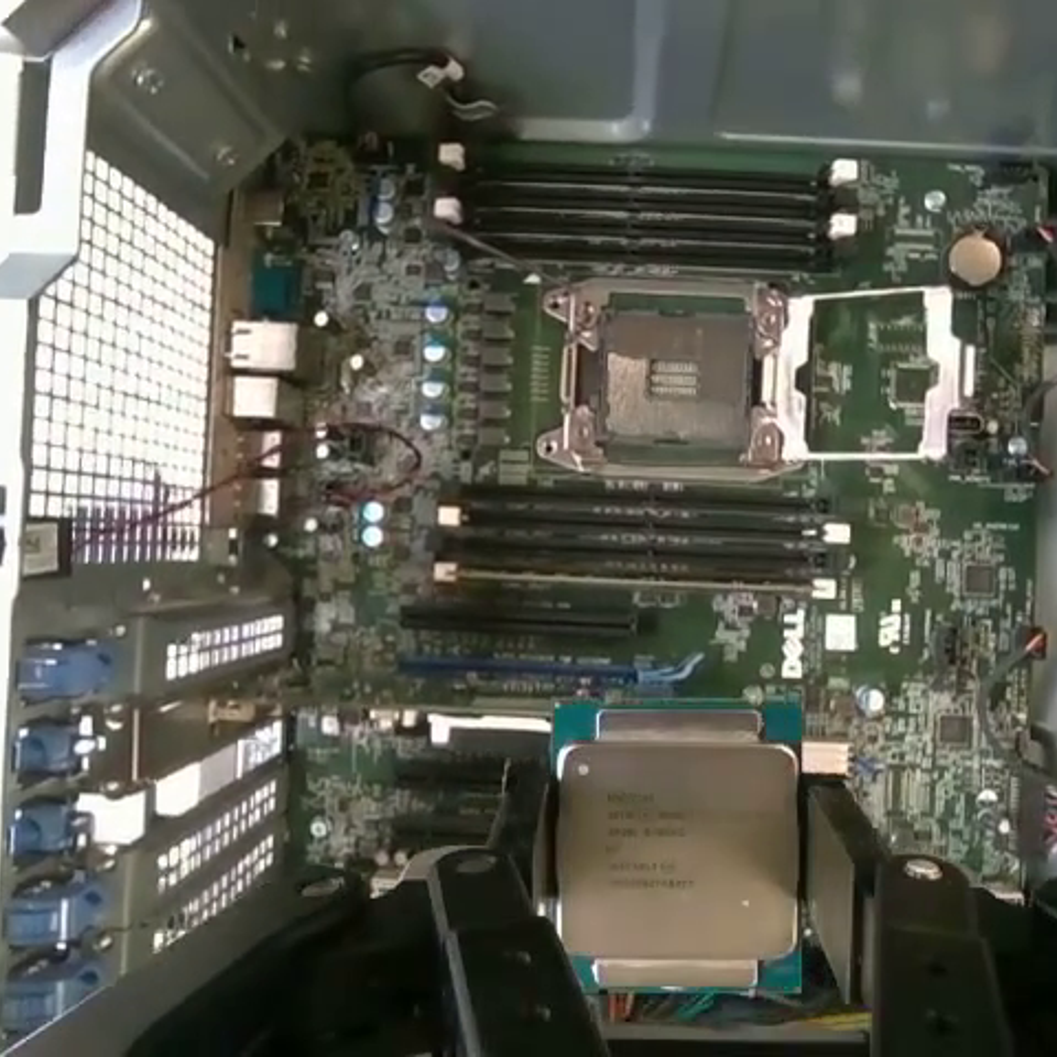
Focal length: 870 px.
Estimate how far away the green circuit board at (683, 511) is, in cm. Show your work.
Actual span ≈ 28.3 cm
Edge pixels: (303, 498), (1034, 523)
Span in pixels = √((1034 - 303)² + (523 - 498)²) = 731 px
Distance = focal length · actual span / span in pixels = 870 · 28.3 / 731 = 33.7 cm
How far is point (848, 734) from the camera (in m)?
0.336
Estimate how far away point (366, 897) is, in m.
0.103
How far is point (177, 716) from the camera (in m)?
0.250
